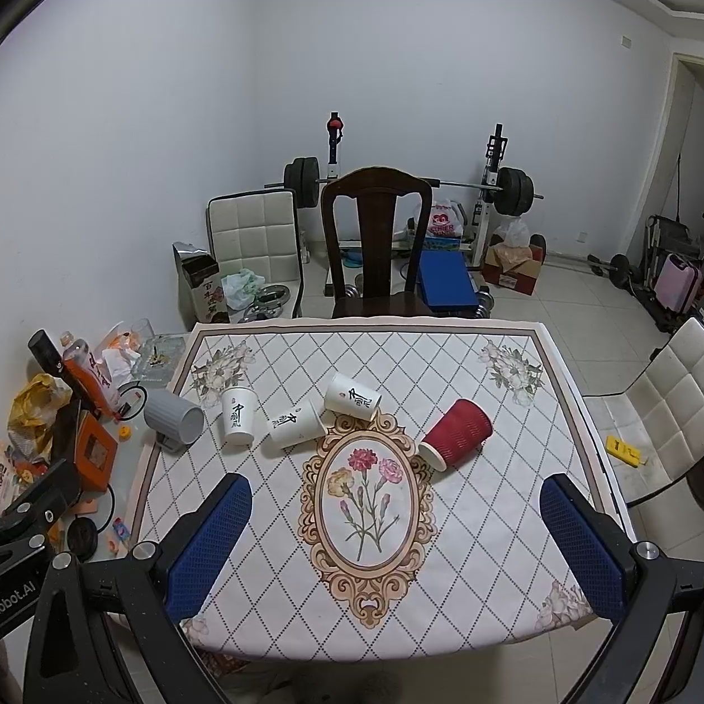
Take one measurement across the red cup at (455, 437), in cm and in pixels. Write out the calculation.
True span ≈ 8.2 cm
Edges: (438, 421), (473, 454)
Span in pixels = √((473 − 438)² + (454 − 421)²) = 48 px
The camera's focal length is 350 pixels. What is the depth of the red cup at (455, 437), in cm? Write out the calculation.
Distance = focal length × true span / span in pixels = 350 × 8.2 / 48 = 59.8 cm
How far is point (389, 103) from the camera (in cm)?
164.3
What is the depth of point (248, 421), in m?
0.564
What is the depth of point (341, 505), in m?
0.522
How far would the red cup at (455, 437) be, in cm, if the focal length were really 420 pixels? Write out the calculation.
Distance = focal length × true span / span in pixels = 420 × 8.2 / 48 = 71.7 cm
